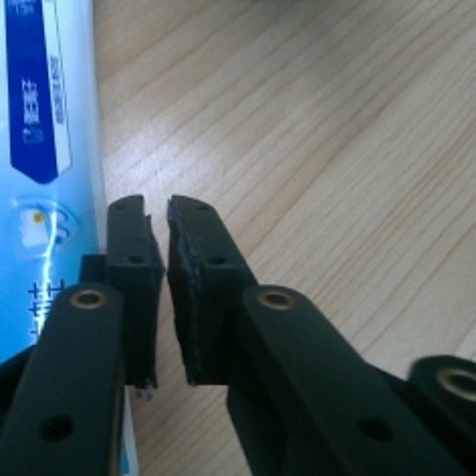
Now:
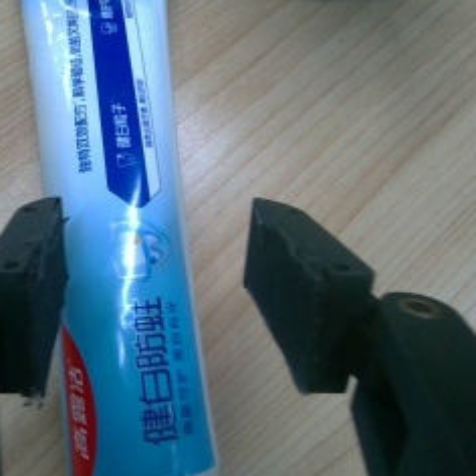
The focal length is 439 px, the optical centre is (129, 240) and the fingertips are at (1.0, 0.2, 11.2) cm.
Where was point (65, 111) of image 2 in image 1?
out of view
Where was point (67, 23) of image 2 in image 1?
out of view
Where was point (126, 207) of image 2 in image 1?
[30, 184]
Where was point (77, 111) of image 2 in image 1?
out of view
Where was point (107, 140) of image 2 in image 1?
[14, 116]
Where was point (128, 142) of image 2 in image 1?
[36, 118]
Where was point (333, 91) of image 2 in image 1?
[267, 83]
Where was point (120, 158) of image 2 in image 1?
[26, 133]
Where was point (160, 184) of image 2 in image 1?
[71, 161]
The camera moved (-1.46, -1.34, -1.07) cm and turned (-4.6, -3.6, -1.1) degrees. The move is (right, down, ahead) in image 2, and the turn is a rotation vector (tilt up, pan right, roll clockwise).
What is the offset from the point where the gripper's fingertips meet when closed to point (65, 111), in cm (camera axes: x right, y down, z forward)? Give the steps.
Match in image 1: out of view, so can't triangulate
Estimated depth ≈ 12.3 cm
Right of the camera = (x - centre x) × depth / focal length = (65 - 129) × 12.3 / 439 = -1.8 cm
Down from the camera = (y - centre y) × depth / focal length = (111 - 240) × 12.3 / 439 = -3.6 cm
Offset = (right, down, depth) - fingertips = (-1.8, -3.6, 12.3) - (1.0, 0.2, 11.2) = (-2.8, -3.8, 1.1) cm
Would closing now pinch that exact spot? no
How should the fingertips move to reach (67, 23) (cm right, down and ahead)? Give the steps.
Match in image 1: out of view, so can't triangulate
Estimated depth ≈ 12.8 cm
Right of the camera = (x - centre x) × depth / focal length = (67 - 129) × 12.8 / 439 = -1.8 cm
Down from the camera = (y - centre y) × depth / focal length = (23 - 240) × 12.8 / 439 = -6.3 cm
Offset = (right, down, depth) - fingertips = (-1.8, -6.3, 12.8) - (1.0, 0.2, 11.2) = (-2.8, -6.5, 1.6) cm
Would closing now pinch that exact spot? no
